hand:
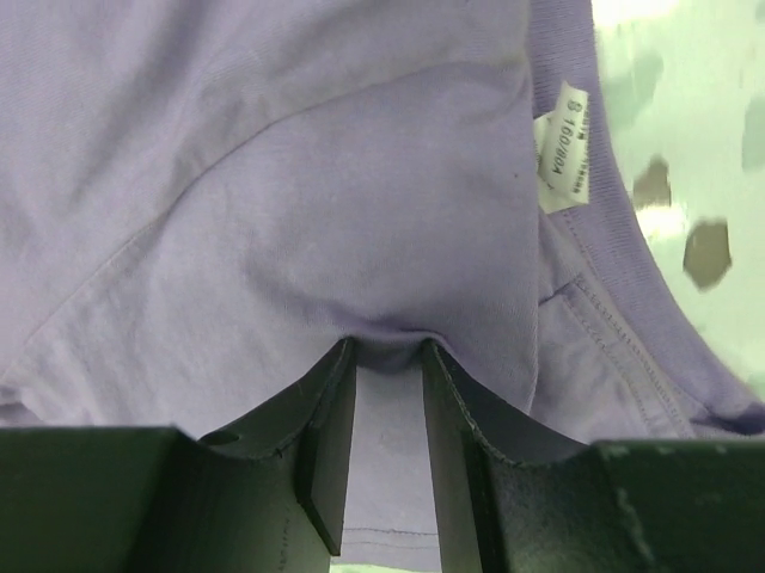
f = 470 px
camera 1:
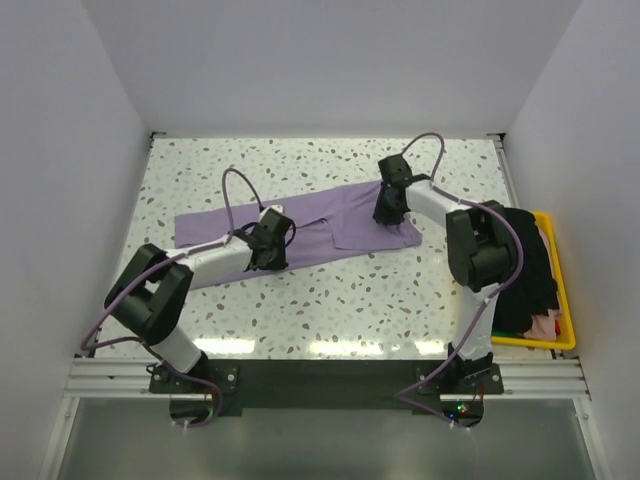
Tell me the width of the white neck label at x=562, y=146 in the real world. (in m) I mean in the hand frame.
0.013 meters

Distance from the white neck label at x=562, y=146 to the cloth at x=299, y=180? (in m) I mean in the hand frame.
0.072 meters

